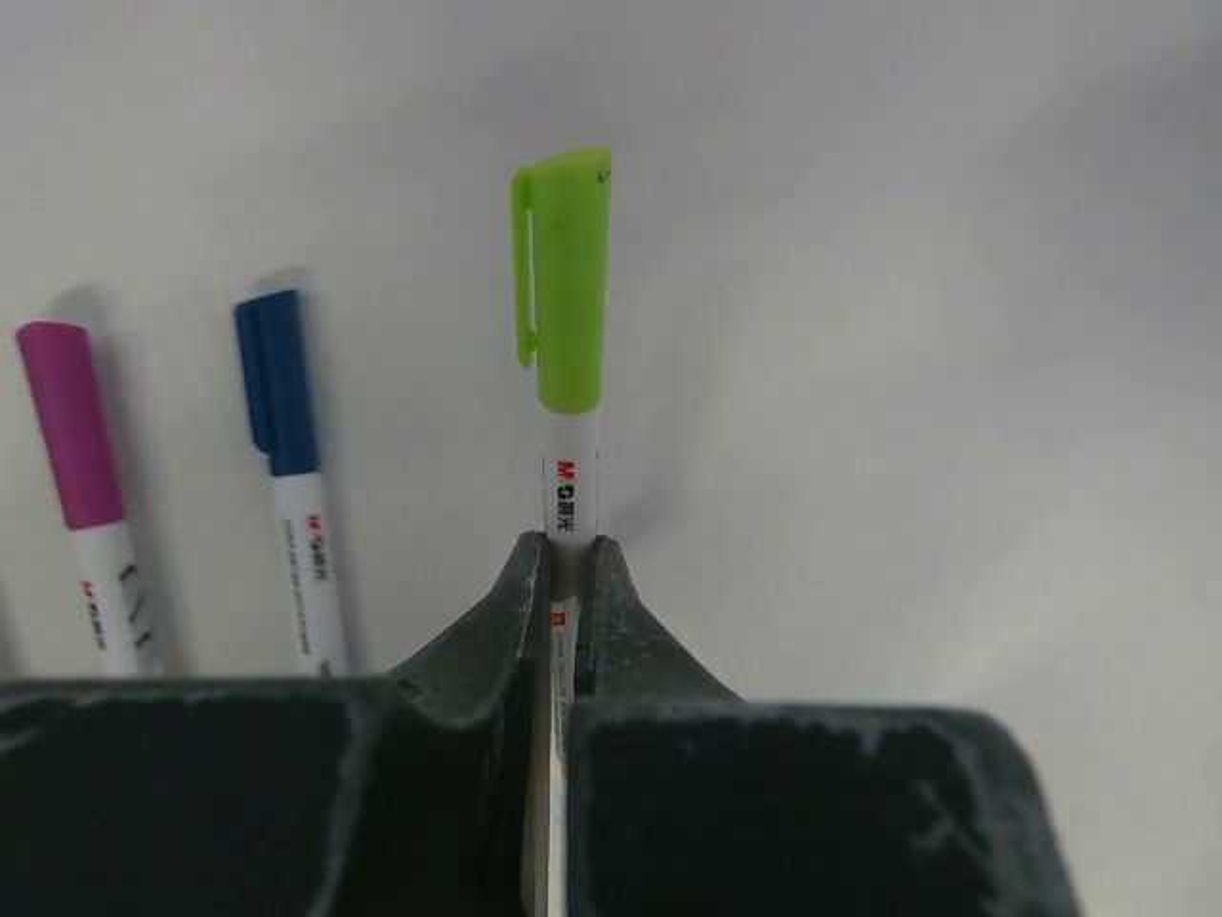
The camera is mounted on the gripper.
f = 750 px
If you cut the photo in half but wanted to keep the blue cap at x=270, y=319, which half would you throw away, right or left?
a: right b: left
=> a: right
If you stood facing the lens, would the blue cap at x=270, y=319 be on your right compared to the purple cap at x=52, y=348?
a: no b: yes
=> a: no
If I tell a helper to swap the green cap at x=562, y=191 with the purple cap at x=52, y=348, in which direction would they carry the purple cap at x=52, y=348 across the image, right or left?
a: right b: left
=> a: right
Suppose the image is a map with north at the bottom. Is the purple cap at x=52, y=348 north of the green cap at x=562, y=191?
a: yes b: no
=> a: yes
